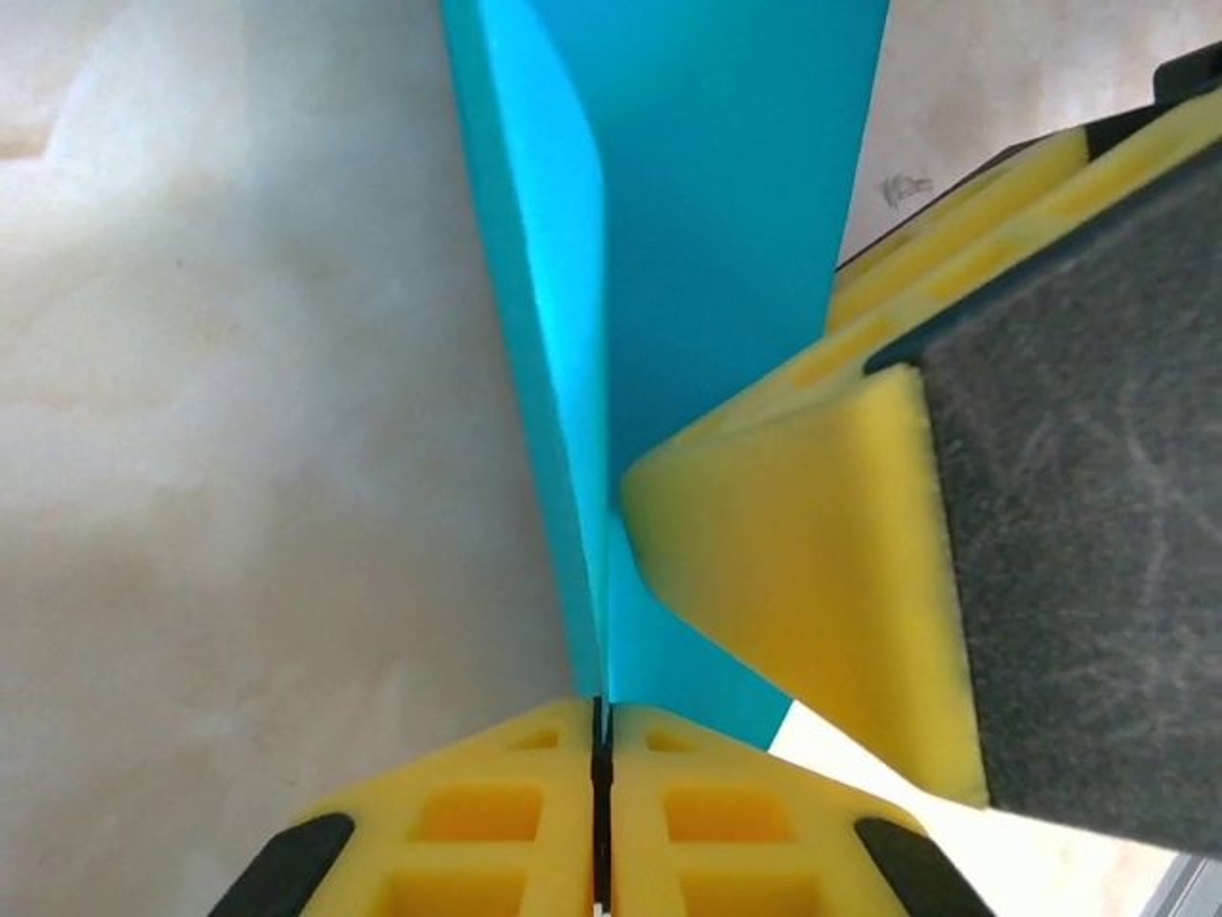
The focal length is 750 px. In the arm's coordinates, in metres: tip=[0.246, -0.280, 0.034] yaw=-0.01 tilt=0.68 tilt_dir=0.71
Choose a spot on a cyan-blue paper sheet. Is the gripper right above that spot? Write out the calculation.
Cyan-blue paper sheet: pixel (659, 148)
Where the gripper would land: (531, 692)
Offset right in the picture ≈ 0.007 m
Offset up in the picture ≈ 0.074 m
Picture right, in the arm's axes = (cos(yaw), sin(yaw)) = (cos(-0.01), sin(-0.01)) = (1.000, -0.010)
Picture up, in the arm's axes = (-sin(yaw), cos(yaw)) = (0.010, 1.000)
Move = offset right × picture right + offset up × picture up = 0.007 × (1.000, -0.010) + 0.074 × (0.010, 1.000) = (0.008, 0.074) m
New position = tip + move = (0.246, -0.280) + (0.008, 0.074) = (0.254, -0.206) m
Distance to move = √(0.008² + 0.074²) = 0.074 m
Lined up (within 0.02 m)? 0.074 ≥ 0.02, so no
